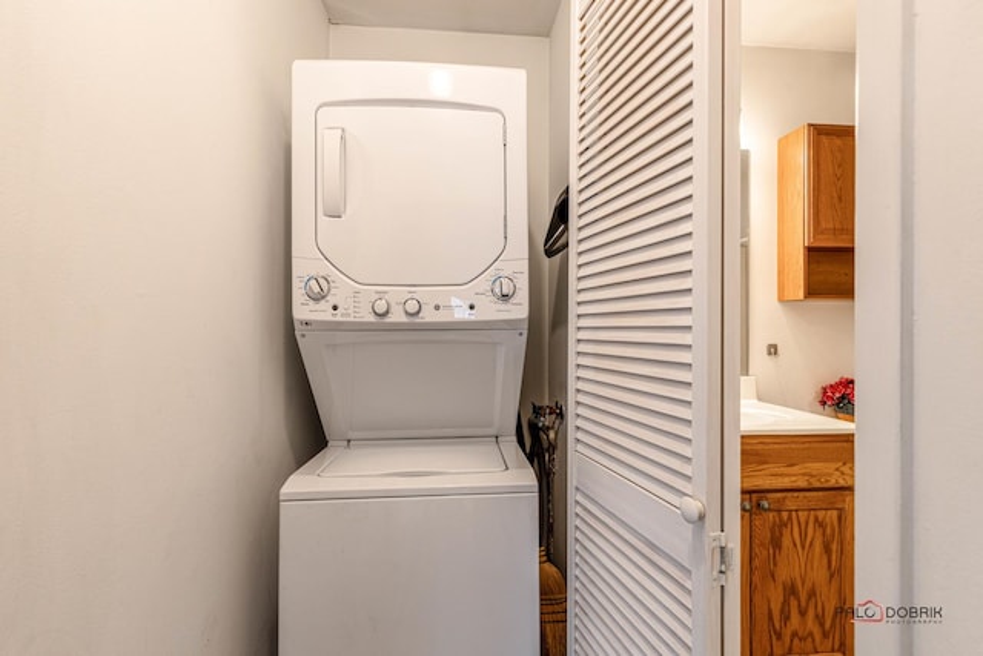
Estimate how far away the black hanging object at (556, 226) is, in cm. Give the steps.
Edge pixels: (562, 188), (558, 254)
True size ≈ 22.4 cm
Size in pixels = √((562 - 558)² + (254 - 188)²) = 66 px
Focal length ≈ 470 px
Distance from the camera = focal length × true size / size in pixels = 470 × 22.4 / 66 = 159.5 cm
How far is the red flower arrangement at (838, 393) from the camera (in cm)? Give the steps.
Edge pixels: (843, 376), (843, 414)
True size ≈ 17.6 cm
Size in pixels = 414 - 376 = 38 px
Distance from the camera = focal length × true size / size in pixels = 470 × 17.6 / 38 = 217.7 cm
